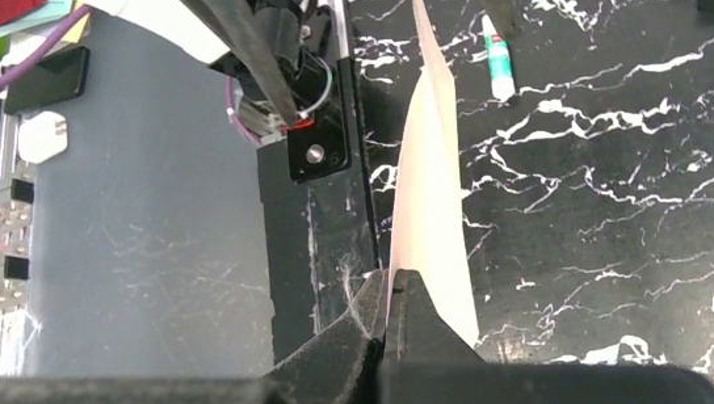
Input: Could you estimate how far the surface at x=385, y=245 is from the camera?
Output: 0.545 meters
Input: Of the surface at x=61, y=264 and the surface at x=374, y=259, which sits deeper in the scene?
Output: the surface at x=61, y=264
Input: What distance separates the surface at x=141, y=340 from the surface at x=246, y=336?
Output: 0.149 meters
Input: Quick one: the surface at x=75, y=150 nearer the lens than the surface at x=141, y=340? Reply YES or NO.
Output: NO
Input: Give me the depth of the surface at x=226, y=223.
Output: 0.647 meters
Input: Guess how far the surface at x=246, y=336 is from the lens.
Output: 0.595 meters
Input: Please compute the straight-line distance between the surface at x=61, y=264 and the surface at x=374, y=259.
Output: 0.453 meters
